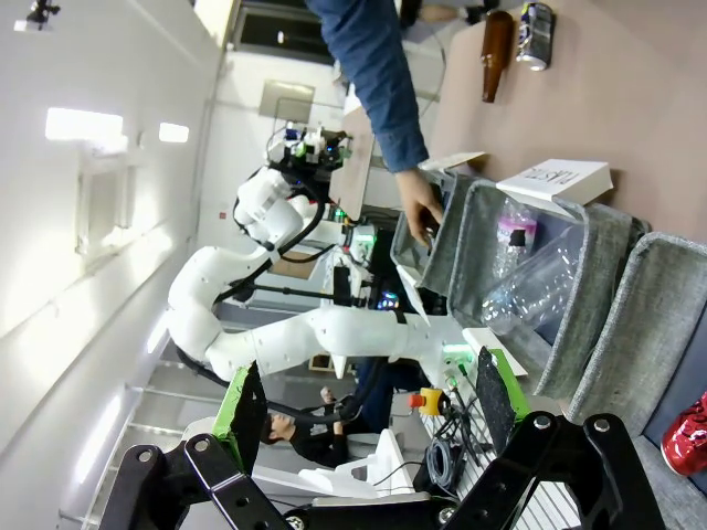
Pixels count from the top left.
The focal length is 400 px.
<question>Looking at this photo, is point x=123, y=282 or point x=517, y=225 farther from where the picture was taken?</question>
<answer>point x=123, y=282</answer>
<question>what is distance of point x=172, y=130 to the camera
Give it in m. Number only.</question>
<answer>3.85</answer>
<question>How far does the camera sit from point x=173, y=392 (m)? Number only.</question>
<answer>4.21</answer>
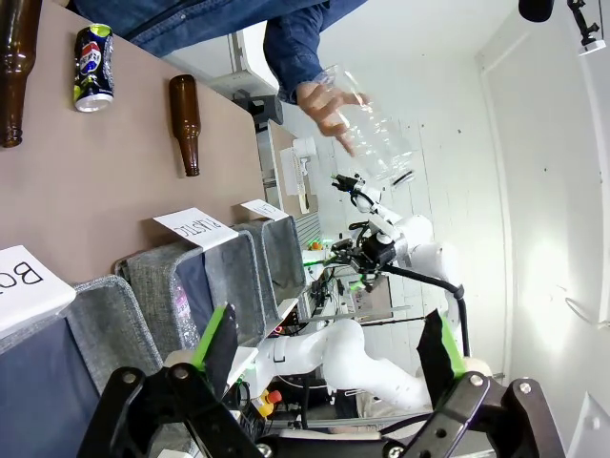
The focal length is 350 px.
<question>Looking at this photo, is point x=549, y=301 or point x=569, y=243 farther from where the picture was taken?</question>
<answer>point x=549, y=301</answer>
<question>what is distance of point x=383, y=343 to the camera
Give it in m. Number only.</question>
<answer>3.54</answer>
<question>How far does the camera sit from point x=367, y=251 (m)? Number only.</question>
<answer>0.84</answer>
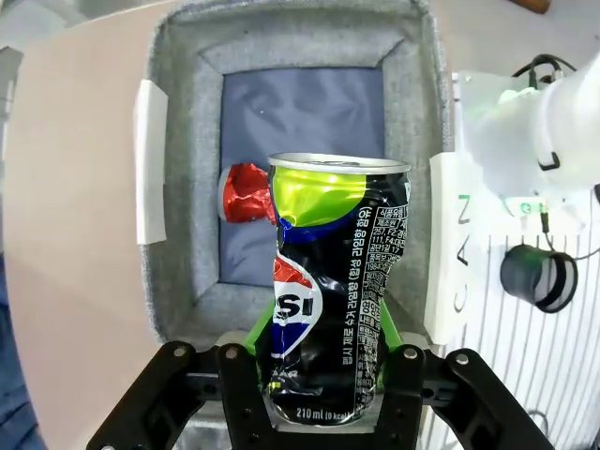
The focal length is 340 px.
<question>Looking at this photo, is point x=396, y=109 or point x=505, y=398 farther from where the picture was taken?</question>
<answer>point x=396, y=109</answer>
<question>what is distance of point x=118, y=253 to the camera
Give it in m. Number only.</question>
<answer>0.35</answer>
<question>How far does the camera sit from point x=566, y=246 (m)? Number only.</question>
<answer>0.30</answer>
